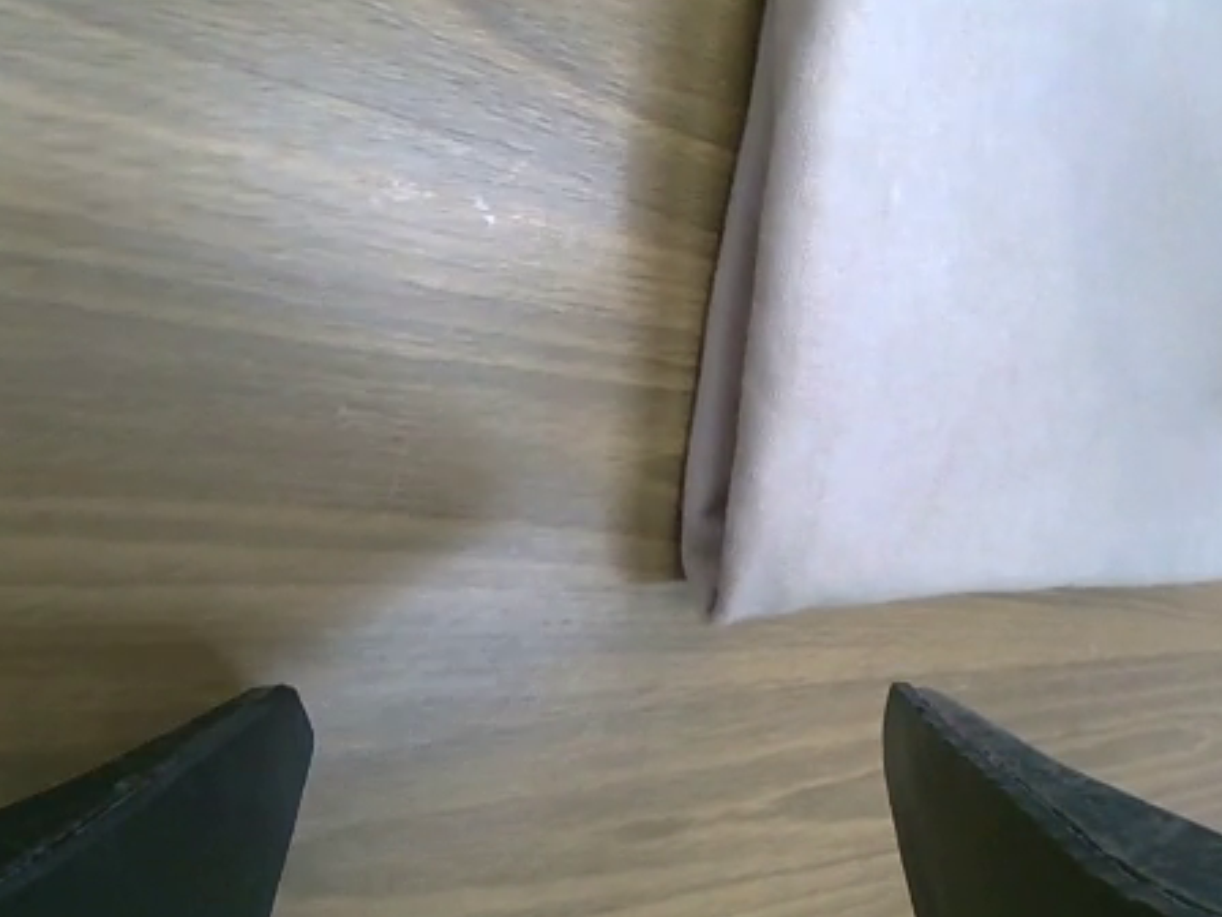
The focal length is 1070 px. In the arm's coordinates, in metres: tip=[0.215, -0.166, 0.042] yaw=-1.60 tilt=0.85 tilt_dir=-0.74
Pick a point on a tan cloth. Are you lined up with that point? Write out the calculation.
Tan cloth: pixel (1054, 165)
Going straight down, the gripper lands at: (478, 646)
Gap right in the image ~ 0.116 m
Gap up in the image ~ 0.078 m
Image right, in the arm's axes = (cos(yaw), sin(yaw)) = (cos(-1.60), sin(-1.60)) = (-0.029, -1.000)
Image up, in the arm's axes = (-sin(yaw), cos(yaw)) = (1.000, -0.029)
Move = gap right * image right + gap up * image up = 0.116 * (-0.029, -1.000) + 0.078 * (1.000, -0.029) = (0.075, -0.118) m
Goal = tip + move = (0.215, -0.166) + (0.075, -0.118) = (0.290, -0.284) m
Distance to move = sqrt(0.075**2 + (-0.118)**2) = 0.140 m
Lined up (within 0.02 m)? 0.140 >= 0.02, so no
